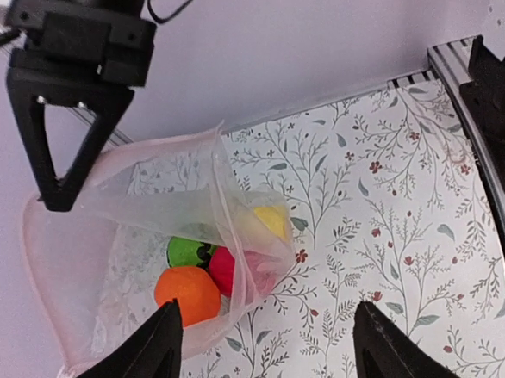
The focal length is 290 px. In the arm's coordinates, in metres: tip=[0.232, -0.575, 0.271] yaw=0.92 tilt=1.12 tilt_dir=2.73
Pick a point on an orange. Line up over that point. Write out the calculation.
Orange: pixel (188, 284)
Going straight down, the gripper lands at: (369, 334)
Offset right in the image: about -0.156 m
Offset up in the image: about 0.053 m
Image right, in the arm's axes = (cos(yaw), sin(yaw)) = (cos(0.92), sin(0.92)) = (0.606, 0.796)
Image up, in the arm's axes = (-sin(yaw), cos(yaw)) = (-0.796, 0.606)
Move = offset right * image right + offset up * image up = -0.156 * (0.606, 0.796) + 0.053 * (-0.796, 0.606) = (-0.137, -0.092) m
Target = tip + move = (0.232, -0.575) + (-0.137, -0.092) = (0.095, -0.667) m
Distance to move = sqrt((-0.137)^2 + (-0.092)^2) = 0.165 m
Lined up to begin with (within 0.02 m)? 0.165 >= 0.02, so no
